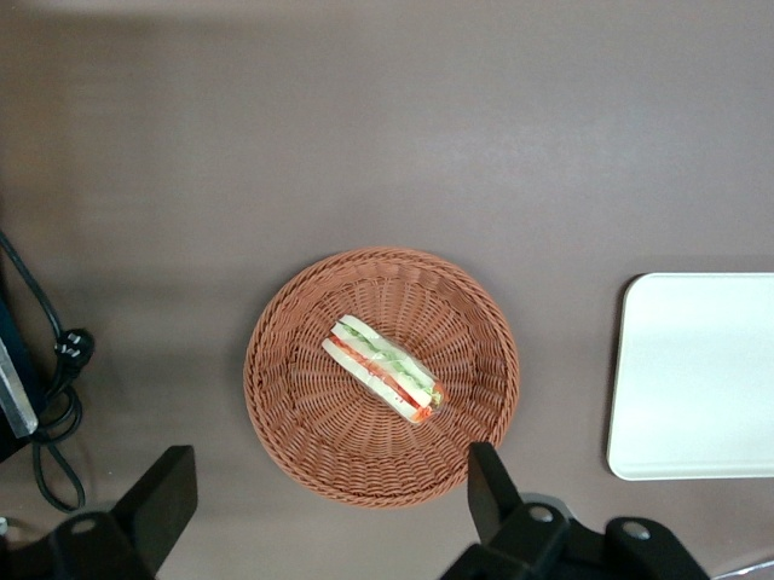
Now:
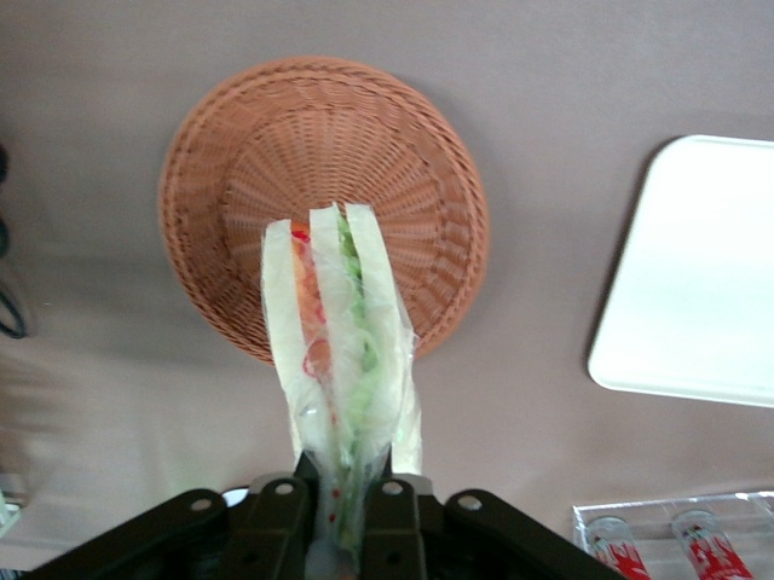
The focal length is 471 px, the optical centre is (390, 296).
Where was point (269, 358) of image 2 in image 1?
[338, 495]
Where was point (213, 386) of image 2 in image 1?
[271, 534]
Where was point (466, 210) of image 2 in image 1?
[499, 347]
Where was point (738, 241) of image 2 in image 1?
[698, 344]
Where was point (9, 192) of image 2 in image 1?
[90, 373]
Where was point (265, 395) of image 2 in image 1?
[322, 536]
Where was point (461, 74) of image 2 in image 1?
[476, 245]
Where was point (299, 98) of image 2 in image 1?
[358, 275]
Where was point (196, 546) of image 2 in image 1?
on the gripper
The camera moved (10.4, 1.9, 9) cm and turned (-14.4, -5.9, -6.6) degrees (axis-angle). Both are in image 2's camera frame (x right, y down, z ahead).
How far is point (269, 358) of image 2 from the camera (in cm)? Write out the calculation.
Same point in image 1: (338, 495)
Lens distortion: small
With the camera's turn undone = (338, 495) rotated by (14.4, 5.9, 6.6) degrees = (374, 362)
Disparity in x = 374 - 269 = 105 px
Pixels from centre = 374 - 390 = -16 px
Depth = (focal length * move right - pixels from centre * move ahead) / disparity = (471 * 10.4 - (-16) * 9) / 105 = (4898.4 - (-144)) / 105 = 5042.4 / 105 = 48.0 cm
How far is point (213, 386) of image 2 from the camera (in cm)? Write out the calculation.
Same point in image 1: (271, 534)
Lens distortion: small
With the camera's turn undone = (271, 534) rotated by (14.4, 5.9, 6.6) degrees = (312, 386)
Disparity in x = 312 - 213 = 99 px
Pixels from centre = 312 - 390 = -78 px
Depth = (focal length * move right - pixels from centre * move ahead) / disparity = (471 * 10.4 - (-78) * 9) / 99 = (4898.4 - (-702)) / 99 = 5600.4 / 99 = 56.6 cm
